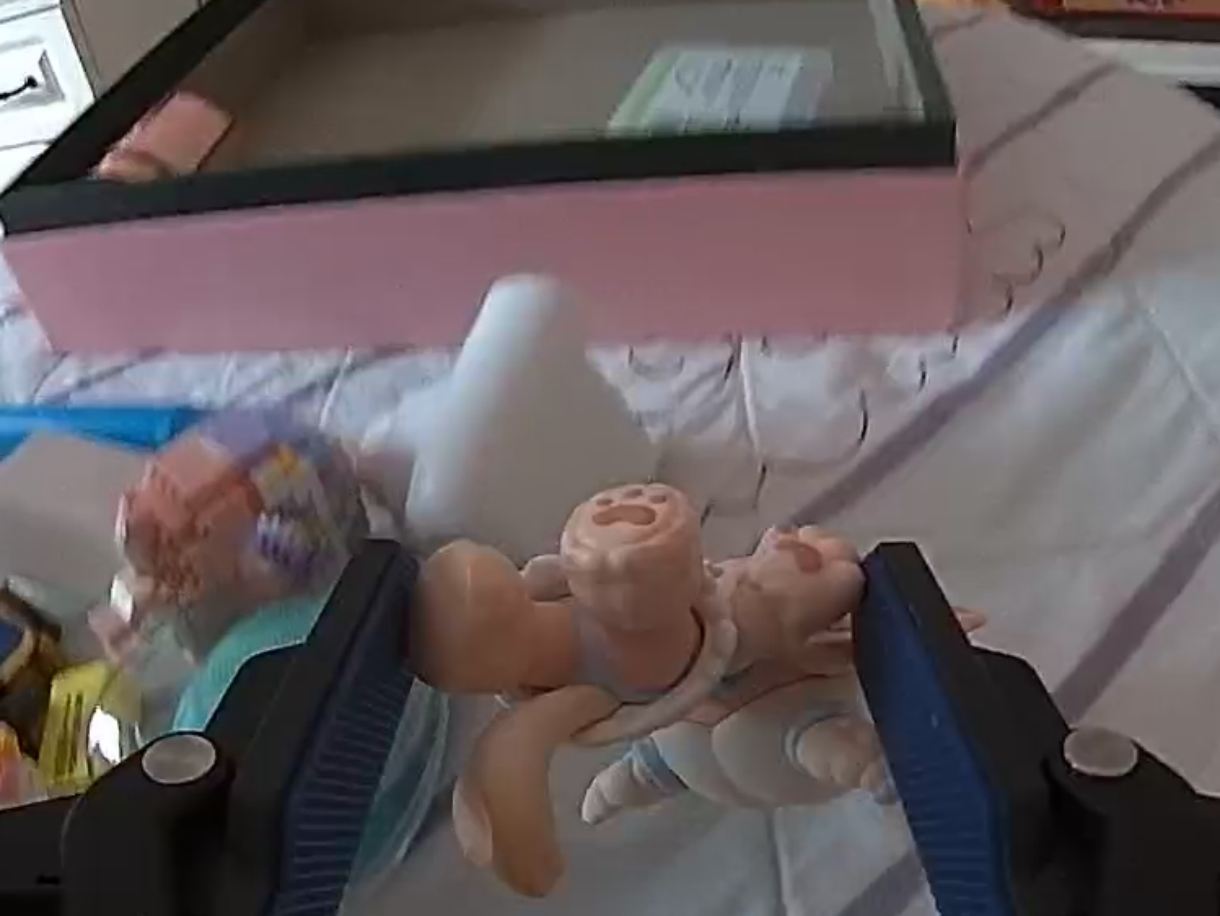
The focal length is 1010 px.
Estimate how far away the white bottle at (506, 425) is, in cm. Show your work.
Real size ≈ 4.3 cm
Edge pixels: (407, 481), (600, 373)
Size in pixels = √((600 - 407)² + (481 - 373)²) = 221 px
Depth = focal length × real size / size in pixels = 1010 × 4.3 / 221 = 19.7 cm
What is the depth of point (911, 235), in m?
0.232
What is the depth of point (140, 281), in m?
0.272
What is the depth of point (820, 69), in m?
0.294
